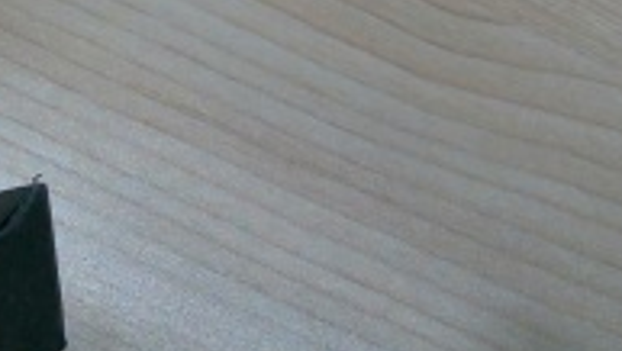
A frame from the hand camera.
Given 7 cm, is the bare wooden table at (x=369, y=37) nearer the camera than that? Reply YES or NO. NO.
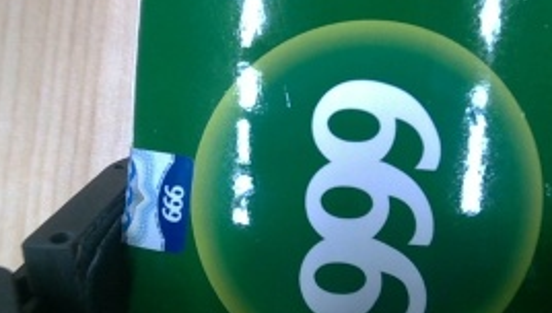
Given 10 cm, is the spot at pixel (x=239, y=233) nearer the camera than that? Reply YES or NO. YES.
